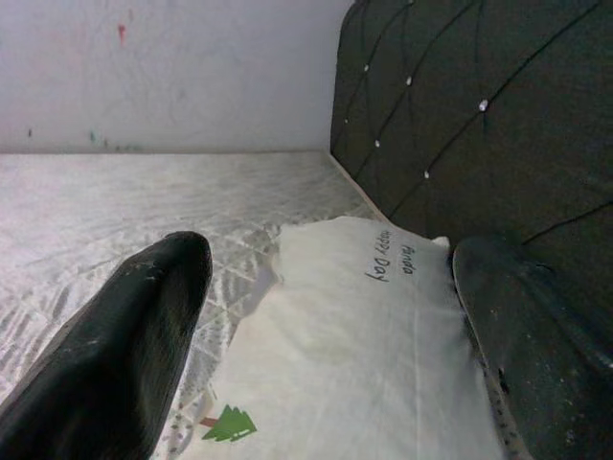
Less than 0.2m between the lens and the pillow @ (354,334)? No.
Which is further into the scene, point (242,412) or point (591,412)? Point (242,412).
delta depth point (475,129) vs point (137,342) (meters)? 0.606m.
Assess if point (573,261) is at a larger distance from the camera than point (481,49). No.
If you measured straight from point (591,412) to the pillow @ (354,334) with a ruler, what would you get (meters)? 0.380m.
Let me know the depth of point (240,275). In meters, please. 0.772m.
